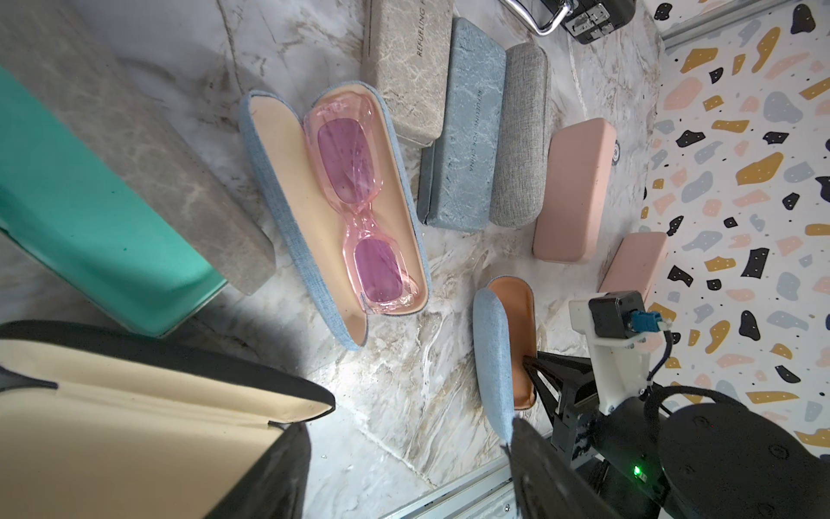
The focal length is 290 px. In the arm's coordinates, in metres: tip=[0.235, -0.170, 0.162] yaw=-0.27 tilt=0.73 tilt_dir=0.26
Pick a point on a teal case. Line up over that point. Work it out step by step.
Teal case: pixel (90, 201)
Where the gripper would land: (284, 322)
Offset right in the image ≈ -0.091 m
Offset up in the image ≈ 0.077 m
Image right, in the arm's axes = (cos(yaw), sin(yaw)) = (cos(-0.27), sin(-0.27)) = (0.964, -0.267)
Image up, in the arm's axes = (-sin(yaw), cos(yaw)) = (0.267, 0.964)
Move = offset right × image right + offset up × image up = -0.091 × (0.964, -0.267) + 0.077 × (0.267, 0.964) = (-0.067, 0.099) m
Target = tip + move = (0.235, -0.170) + (-0.067, 0.099) = (0.168, -0.071) m
Distance to move = √((-0.067)² + 0.099²) = 0.120 m
Lined up before moving (within 0.02 m)? 0.120 ≥ 0.02, so no
